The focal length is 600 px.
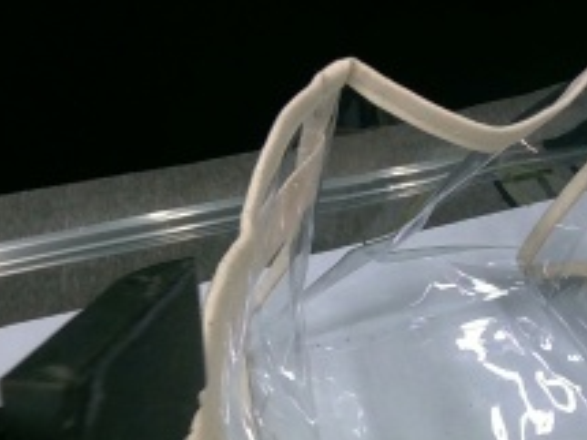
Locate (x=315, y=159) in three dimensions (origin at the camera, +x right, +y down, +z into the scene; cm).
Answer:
(1.0, -2.4, 24.0)

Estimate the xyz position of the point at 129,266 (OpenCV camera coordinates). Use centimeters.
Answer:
(-34.2, 10.1, 133.5)

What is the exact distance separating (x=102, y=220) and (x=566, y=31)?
1.12 m

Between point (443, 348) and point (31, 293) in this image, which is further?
point (31, 293)

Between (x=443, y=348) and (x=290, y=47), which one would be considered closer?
(x=443, y=348)

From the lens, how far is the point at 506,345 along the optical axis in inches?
13.47

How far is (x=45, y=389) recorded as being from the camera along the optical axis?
6.6cm

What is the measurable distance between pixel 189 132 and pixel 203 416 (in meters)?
1.31

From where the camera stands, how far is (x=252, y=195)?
0.17m

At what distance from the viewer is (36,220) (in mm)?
1440

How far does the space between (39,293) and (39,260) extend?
0.290 ft

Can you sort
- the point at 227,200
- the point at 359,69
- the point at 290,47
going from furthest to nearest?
the point at 227,200 > the point at 290,47 > the point at 359,69

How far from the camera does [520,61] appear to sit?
1319 millimetres

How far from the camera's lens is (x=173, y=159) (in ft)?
4.70

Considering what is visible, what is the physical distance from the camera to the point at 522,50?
1300 millimetres

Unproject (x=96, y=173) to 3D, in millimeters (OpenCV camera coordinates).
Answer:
(-431, -102, 1424)

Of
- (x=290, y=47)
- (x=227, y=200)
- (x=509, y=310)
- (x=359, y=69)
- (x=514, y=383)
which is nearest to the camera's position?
(x=359, y=69)

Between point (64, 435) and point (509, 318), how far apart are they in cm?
33.2

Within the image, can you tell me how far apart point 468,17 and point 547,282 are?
1.01 metres

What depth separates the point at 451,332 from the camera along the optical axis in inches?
13.95

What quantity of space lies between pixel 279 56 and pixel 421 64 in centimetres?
31.3

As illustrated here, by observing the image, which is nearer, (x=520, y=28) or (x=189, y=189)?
(x=520, y=28)

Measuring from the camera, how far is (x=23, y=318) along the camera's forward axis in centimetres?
128.6
